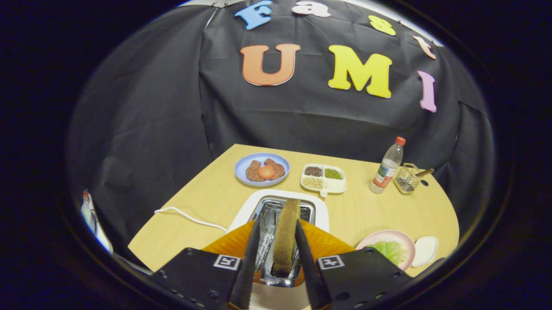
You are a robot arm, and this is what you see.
spatial distance the white toaster at x=321, y=209 to the spot at pixel x=329, y=63 ... 0.77 meters.
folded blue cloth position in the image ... Not found.
distance from camera to the blue plate ... 0.49 meters.
can see the pink plate ... Yes.
